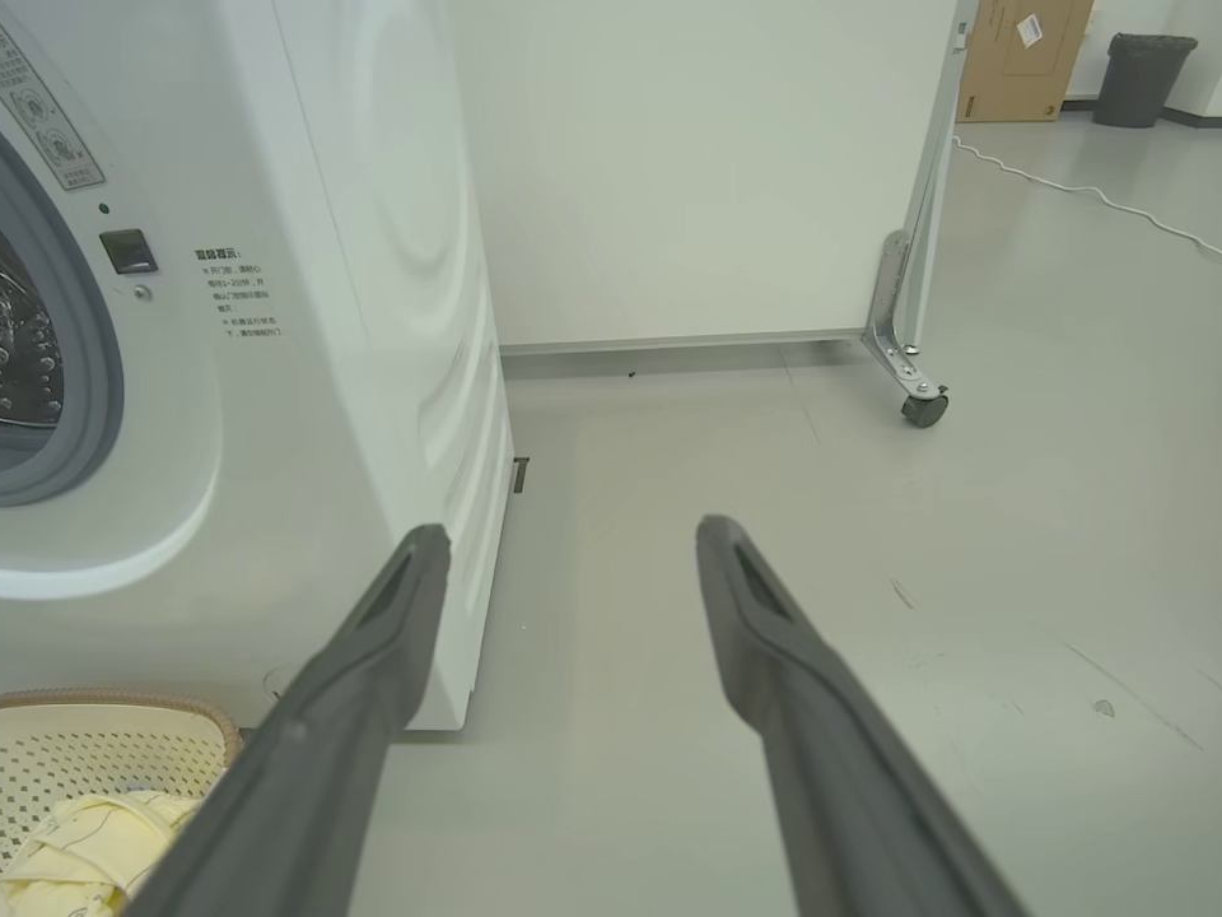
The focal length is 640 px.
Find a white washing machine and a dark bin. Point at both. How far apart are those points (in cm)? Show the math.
White washing machine: at (133, 377), depth ≈ 35.6 cm
Dark bin: at (1144, 55), depth ≈ 215.4 cm
Offset in the image plane ≈ 268.1 cm
Depth offset = 215.4 − 35.6 = 179.8 cm
Distance = √(offset in the image plane² + depth offset²) = √(268.1² + 179.8²) = 322.8 cm
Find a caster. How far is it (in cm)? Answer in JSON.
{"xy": [924, 409], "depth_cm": 87.8}
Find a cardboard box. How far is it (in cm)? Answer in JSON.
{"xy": [1026, 36], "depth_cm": 218.2}
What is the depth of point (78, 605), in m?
0.459
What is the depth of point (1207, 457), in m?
0.787
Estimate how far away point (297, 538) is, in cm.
40.4
